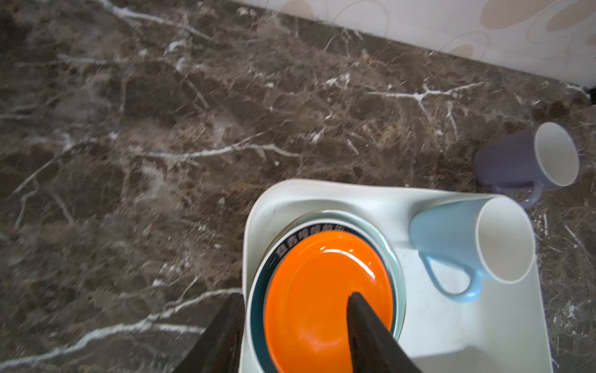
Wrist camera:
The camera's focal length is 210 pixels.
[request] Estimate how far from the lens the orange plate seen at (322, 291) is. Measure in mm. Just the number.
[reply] 232
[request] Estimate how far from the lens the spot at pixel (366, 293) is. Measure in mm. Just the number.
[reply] 244
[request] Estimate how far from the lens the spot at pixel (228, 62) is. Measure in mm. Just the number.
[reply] 285
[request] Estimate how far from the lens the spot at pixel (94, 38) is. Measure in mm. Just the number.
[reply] 249
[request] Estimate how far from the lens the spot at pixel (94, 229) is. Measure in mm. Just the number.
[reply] 221
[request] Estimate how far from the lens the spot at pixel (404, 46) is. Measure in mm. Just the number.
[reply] 369
